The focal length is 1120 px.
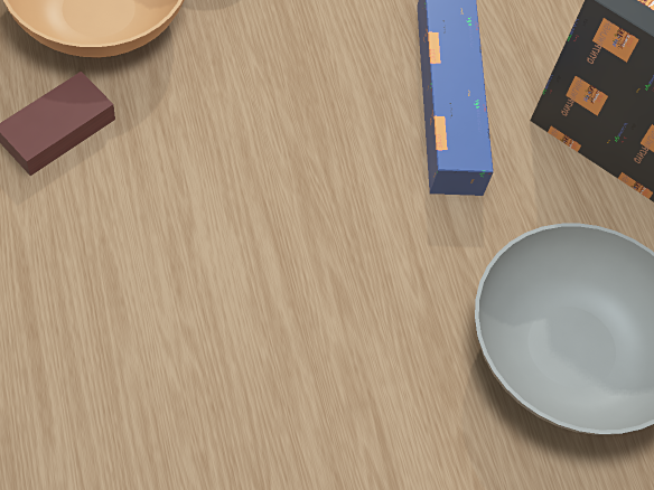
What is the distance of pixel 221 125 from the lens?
3.135 ft

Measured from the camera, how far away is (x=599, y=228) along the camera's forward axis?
2.912 feet

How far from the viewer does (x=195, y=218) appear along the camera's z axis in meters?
0.910

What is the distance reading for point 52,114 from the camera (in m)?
0.917

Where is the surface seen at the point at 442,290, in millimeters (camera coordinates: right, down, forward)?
(92, 36, 902)

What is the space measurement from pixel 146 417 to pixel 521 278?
0.313 metres

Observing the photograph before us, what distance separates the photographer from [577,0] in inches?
41.76

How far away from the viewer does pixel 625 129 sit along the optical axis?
3.018 feet

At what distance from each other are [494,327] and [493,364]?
0.180 ft

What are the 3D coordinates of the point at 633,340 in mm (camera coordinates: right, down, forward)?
(240, 75, 891)

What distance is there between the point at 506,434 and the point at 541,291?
123mm

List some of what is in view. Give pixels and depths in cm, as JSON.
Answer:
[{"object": "box", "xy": [454, 88], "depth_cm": 95.0}, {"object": "block", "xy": [55, 123], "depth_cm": 91.3}, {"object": "bowl", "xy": [588, 329], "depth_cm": 89.4}]

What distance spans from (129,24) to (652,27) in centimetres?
44.4

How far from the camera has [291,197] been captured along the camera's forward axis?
0.929 metres

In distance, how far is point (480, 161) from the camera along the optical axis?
0.917m
